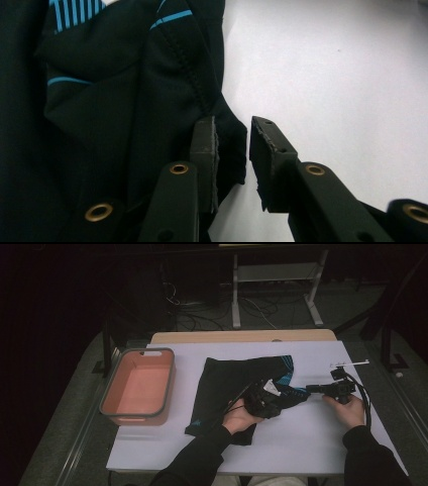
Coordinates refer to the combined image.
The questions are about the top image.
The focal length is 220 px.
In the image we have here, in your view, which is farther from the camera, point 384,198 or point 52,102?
point 384,198

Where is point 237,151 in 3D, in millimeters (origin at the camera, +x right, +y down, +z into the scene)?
(12, 16, 112)

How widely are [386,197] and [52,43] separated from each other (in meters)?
0.193

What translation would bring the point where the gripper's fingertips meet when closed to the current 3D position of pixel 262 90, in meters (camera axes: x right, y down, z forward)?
(0.022, -0.028, 0.030)

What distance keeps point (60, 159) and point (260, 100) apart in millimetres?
112

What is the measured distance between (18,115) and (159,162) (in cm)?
6.8

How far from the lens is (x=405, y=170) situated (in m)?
0.130

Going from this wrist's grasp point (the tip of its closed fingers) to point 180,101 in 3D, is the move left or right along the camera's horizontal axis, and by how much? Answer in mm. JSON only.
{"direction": "left", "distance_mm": 25}

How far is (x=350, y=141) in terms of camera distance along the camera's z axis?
135 mm

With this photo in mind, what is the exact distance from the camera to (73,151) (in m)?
0.100

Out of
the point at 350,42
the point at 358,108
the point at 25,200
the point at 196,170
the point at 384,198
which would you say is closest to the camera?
the point at 196,170

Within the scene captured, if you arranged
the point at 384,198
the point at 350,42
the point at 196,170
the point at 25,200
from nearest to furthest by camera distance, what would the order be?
1. the point at 196,170
2. the point at 25,200
3. the point at 384,198
4. the point at 350,42

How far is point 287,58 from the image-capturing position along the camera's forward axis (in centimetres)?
15.6

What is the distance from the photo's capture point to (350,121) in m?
0.140

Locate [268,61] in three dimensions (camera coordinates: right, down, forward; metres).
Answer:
(0.039, -0.042, 0.154)

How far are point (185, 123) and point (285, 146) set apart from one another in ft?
0.150

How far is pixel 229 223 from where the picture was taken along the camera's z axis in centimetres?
11.7

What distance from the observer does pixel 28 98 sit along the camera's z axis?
0.334 ft

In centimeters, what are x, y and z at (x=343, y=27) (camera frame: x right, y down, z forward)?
(10.3, -7.5, 17.4)

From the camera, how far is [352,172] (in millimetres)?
127

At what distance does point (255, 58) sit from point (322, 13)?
78 millimetres

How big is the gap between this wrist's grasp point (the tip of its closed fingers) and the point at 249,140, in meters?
0.010

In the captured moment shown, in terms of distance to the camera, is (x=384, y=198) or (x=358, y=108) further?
(x=358, y=108)

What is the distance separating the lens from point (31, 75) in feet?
0.353

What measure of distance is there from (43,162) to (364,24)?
0.772ft

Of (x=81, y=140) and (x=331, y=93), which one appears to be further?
(x=331, y=93)

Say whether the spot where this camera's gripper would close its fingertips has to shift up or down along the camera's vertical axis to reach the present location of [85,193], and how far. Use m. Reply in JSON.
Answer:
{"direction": "down", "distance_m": 0.023}
